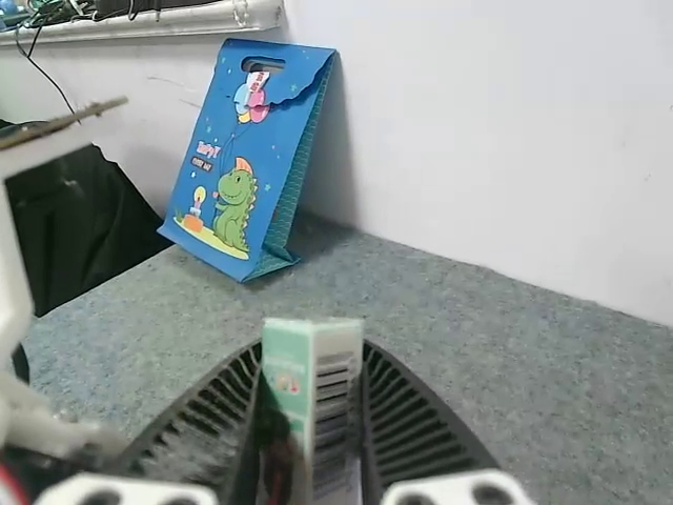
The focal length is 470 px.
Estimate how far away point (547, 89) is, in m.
0.378
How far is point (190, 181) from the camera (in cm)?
64.9
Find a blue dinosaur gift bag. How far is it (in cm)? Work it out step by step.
Location: (251, 157)
Edges: (224, 273), (265, 42)
Span in the image = √((265 − 224)² + (273 − 42)²) = 235 px
Real span ≈ 27.8 cm
Distance from the camera = focal length × real span / span in the image = 470 × 27.8 / 235 = 55.6 cm
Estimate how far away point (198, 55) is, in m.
0.653
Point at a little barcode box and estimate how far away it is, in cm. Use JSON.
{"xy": [311, 404], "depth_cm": 10.1}
